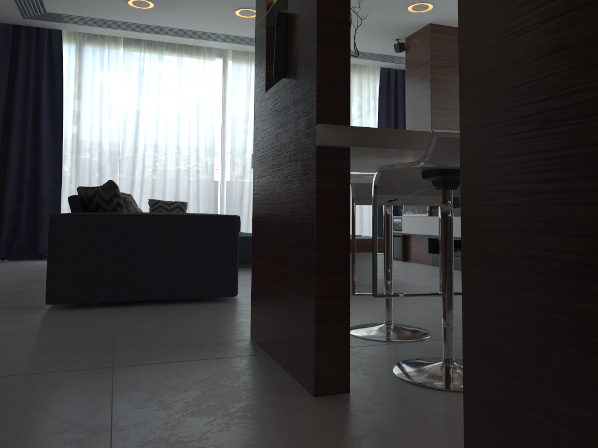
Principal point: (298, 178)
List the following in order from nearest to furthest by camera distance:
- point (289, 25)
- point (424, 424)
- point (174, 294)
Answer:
point (424, 424) < point (289, 25) < point (174, 294)

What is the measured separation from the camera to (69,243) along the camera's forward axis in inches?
106

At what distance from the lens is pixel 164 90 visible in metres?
6.24

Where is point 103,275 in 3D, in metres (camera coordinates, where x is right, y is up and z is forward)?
(-1.04, -0.52, 2.74)

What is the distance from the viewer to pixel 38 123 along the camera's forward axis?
5.68 meters

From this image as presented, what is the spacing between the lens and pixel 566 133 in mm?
650

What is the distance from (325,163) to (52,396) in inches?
39.0

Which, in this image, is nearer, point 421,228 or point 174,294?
point 174,294

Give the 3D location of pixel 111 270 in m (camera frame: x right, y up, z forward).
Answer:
(-1.00, -0.49, 2.76)

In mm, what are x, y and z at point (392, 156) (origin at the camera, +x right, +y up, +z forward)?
(309, 73, 1703)

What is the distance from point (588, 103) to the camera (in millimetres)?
619

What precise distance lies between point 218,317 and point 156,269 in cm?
52

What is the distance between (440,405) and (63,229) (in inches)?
83.0

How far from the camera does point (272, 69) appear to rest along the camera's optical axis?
2.03m

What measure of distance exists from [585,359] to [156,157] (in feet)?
19.2

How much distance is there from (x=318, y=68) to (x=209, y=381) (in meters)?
0.99

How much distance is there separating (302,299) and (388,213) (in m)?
0.83

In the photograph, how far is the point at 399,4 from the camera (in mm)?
5007

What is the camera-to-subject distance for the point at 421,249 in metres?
5.47

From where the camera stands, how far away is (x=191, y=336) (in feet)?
6.95

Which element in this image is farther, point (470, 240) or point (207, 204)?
point (207, 204)

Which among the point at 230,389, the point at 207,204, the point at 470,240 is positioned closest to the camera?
the point at 470,240
